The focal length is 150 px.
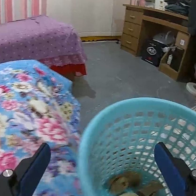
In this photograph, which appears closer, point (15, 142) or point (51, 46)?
point (15, 142)

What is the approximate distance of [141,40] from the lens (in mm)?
1868

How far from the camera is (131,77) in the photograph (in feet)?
4.722

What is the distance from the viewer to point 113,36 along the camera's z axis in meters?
2.631

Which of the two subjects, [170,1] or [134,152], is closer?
[134,152]

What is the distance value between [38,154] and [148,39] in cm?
213.9

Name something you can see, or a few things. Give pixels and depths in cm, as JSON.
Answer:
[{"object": "flowered quilt", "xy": [12, 113], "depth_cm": 20.2}]

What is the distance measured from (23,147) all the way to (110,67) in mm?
1520

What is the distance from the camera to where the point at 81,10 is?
6.856 ft

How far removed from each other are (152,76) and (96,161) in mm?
1454

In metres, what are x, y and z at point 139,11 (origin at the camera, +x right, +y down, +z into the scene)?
(0.550, -1.179, 1.669)

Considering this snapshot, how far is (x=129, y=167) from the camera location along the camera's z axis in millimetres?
347

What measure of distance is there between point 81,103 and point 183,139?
85.0 centimetres

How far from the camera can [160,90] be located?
1286 mm

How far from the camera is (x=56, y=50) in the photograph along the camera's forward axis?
0.921m

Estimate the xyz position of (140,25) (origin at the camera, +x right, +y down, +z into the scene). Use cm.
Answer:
(56.5, -99.5, 174.1)

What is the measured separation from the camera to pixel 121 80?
1.383 metres

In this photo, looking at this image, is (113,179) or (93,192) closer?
(93,192)
